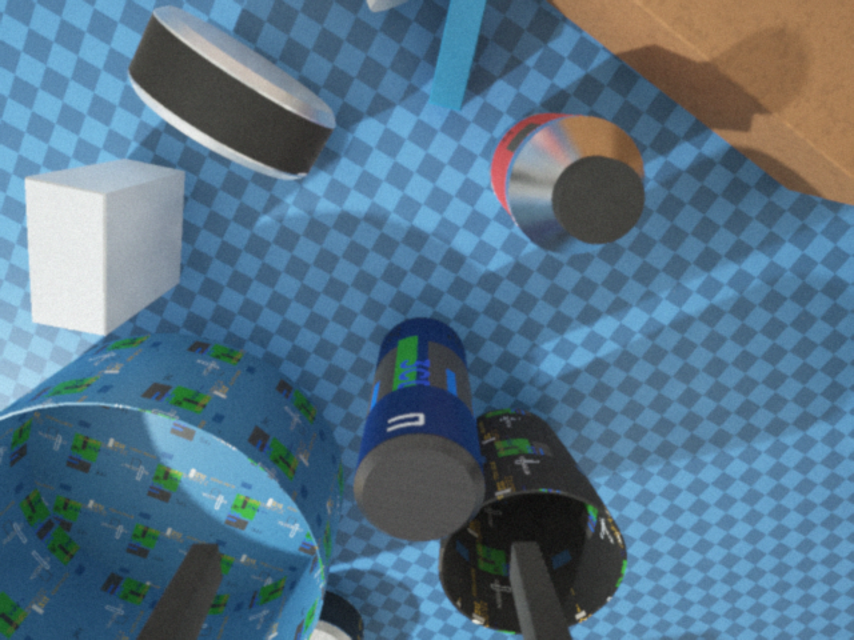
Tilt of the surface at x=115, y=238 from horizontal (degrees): 90
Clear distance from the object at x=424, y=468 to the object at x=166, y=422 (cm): 5.0
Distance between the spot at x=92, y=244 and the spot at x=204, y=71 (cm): 8.9
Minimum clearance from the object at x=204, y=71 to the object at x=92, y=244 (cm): 4.0
